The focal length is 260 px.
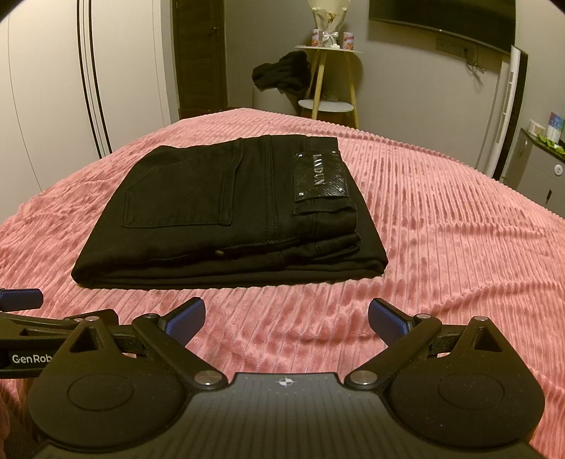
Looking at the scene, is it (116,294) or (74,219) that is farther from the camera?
(74,219)

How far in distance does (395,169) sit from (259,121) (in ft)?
1.09

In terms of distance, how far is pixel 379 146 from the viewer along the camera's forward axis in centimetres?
48.4

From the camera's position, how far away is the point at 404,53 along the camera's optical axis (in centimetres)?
128.8

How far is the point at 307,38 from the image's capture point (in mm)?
1581

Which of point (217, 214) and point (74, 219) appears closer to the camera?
point (217, 214)

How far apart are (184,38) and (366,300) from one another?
10.175 feet

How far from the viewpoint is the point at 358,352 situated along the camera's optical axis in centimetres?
19.9

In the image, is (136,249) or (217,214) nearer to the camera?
(136,249)

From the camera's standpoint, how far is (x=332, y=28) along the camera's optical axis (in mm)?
1227

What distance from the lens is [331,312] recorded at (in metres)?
0.23

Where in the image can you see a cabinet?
(540, 166)

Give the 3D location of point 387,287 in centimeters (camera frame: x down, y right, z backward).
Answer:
(4.7, 9.7, -24.0)

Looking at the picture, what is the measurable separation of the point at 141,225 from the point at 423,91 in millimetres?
1806

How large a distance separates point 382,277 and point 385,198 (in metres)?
0.14

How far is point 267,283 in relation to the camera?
24.6 cm

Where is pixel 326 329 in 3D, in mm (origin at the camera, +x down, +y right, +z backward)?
(77, 33, -212)

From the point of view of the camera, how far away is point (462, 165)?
17.95 inches

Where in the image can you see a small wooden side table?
[328,78]
